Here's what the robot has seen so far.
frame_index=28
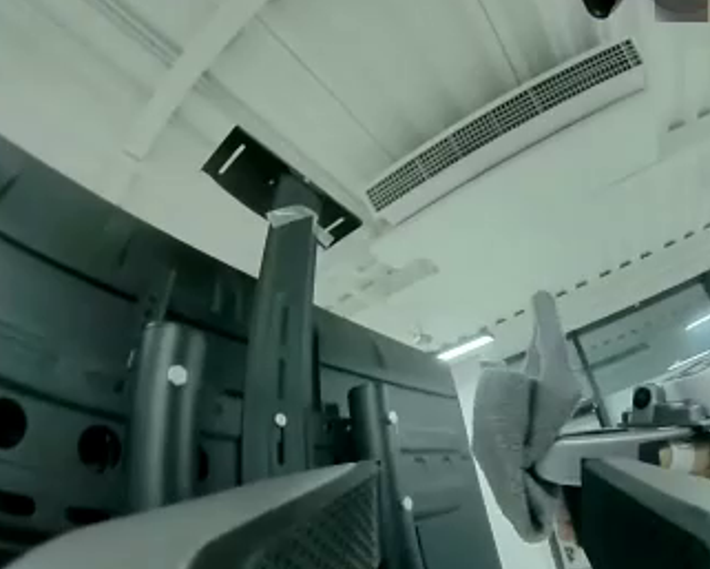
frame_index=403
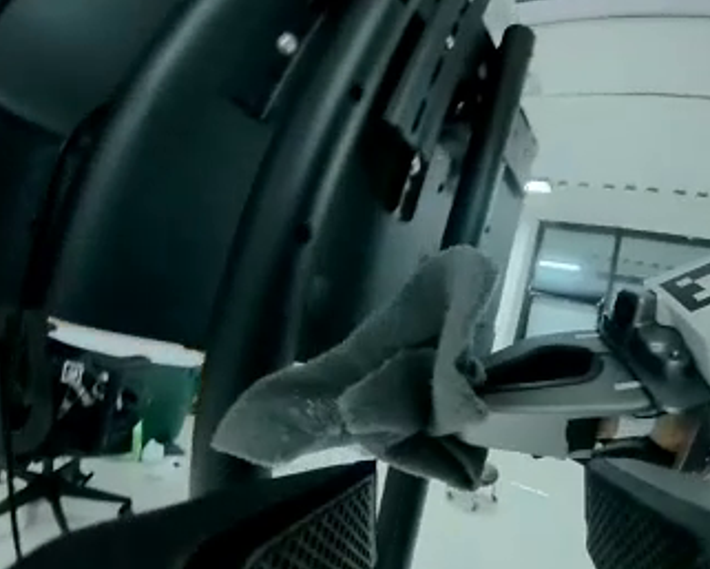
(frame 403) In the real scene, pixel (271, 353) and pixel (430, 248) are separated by 0.3 m, point to point.
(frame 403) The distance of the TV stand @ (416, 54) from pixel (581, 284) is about 3.8 m.
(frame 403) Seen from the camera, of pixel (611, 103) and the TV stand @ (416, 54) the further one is pixel (611, 103).
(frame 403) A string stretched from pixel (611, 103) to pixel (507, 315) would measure 2.5 m.
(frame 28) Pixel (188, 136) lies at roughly 1.6 m from the camera.
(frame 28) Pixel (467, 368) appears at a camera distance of 3.8 m.
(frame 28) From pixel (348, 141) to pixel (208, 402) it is 1.6 m.
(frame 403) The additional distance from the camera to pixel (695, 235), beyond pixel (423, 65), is 2.0 m.
